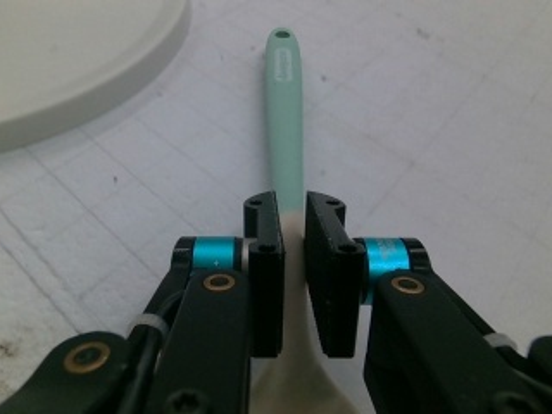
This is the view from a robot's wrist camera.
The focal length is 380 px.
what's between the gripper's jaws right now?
a utensil with a mint-green handle
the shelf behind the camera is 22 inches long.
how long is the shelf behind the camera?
22 inches
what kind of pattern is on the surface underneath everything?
it has faint thin lines that cross to make a grid.
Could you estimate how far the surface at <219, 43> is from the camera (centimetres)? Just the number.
18.3
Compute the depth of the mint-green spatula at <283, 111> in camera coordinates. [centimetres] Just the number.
14.6
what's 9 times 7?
63
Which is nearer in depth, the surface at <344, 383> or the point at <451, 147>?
surface at <344, 383>
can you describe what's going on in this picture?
a black two-jaw gripper with shiny blue parts reaches in from the bottom, with its jaws on either side of a utensil that has a mint-green handle and a pale lower end. the utensil lies over a whitish surface with faint lines, and part of a round, pale object shows in the top left corner.
